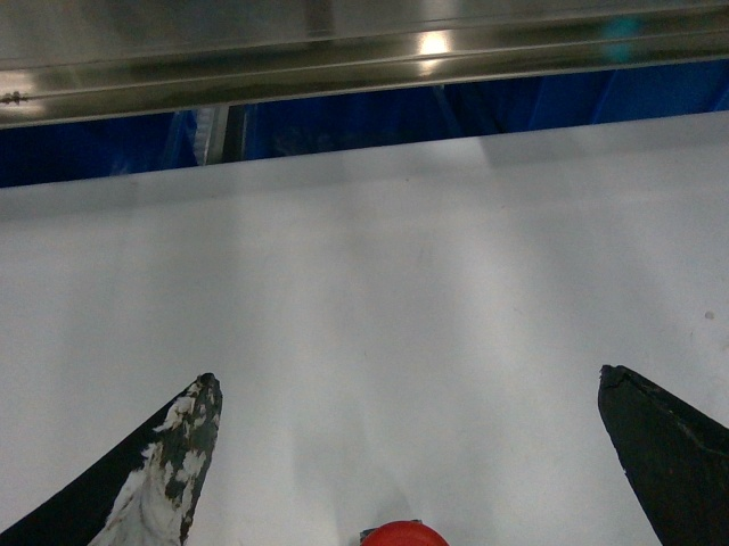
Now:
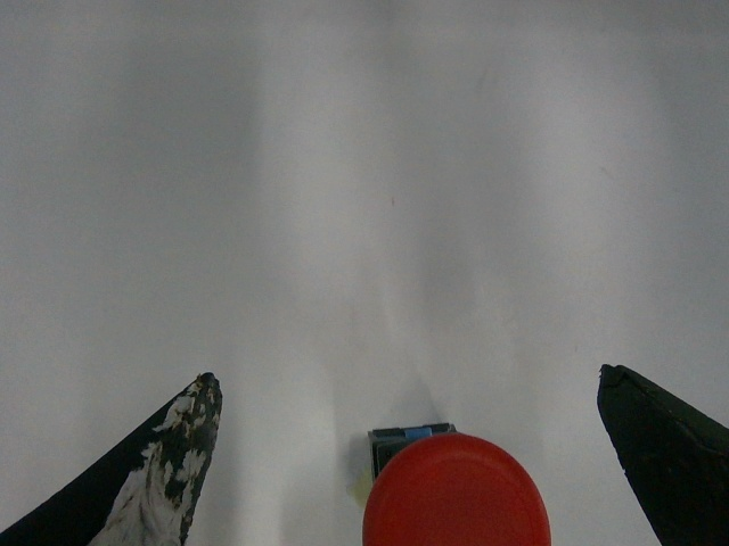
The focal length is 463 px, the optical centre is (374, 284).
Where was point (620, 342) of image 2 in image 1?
[547, 441]
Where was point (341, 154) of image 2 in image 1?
[324, 321]
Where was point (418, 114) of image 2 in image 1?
[378, 285]
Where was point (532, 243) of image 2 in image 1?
[471, 372]
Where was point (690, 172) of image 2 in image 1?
[582, 303]
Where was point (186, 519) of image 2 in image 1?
on the gripper
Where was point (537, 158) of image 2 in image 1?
[467, 307]
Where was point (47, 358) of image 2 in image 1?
hidden
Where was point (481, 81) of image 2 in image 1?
[421, 255]
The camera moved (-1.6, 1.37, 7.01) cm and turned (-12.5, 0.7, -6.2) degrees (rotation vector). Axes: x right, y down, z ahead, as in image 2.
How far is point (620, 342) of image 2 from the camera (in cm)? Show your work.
Same point in image 1: (547, 441)
Lens distortion: small
Corrected for the turn = (547, 441) rotated by (12.5, -0.7, 6.2) degrees = (520, 350)
Parallax in x = 520 - 620 = -100 px
Pixels from centre = 520 - 374 = 146 px
Depth = (focal length * move right - pixels from centre * move ahead) / parallax = (463 * (-1.6) - 146 * 7.01) / (-100) = (-740.8 - 1023.46) / (-100) = -1764.26 / (-100) = 17.6 cm
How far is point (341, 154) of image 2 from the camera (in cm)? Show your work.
Same point in image 1: (324, 321)
Lens distortion: small
Corrected for the turn = (324, 321) rotated by (12.5, -0.7, 6.2) degrees = (320, 214)
Parallax in y = 214 - 154 = 60 px
Pixels from centre = 214 - 284 = -70 px
Depth = (focal length * move down - pixels from centre * move ahead) / parallax = (463 * 1.37 - (-70) * 7.01) / 60 = (634.31 - (-490.7)) / 60 = 1125.01 / 60 = 18.8 cm
